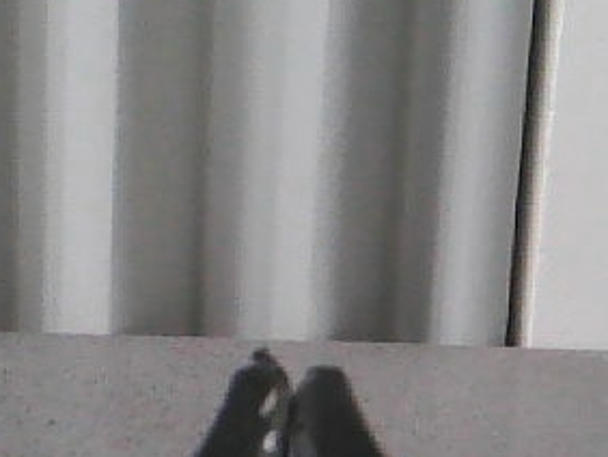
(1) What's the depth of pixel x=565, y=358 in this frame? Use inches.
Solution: 26.6 in
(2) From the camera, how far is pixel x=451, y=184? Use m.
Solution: 0.674 m
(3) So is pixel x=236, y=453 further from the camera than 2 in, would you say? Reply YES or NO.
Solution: YES
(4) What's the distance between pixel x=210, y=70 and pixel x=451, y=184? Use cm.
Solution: 17.1 cm
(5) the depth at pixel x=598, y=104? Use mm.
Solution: 652 mm
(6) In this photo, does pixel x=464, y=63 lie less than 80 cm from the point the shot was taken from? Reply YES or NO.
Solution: YES
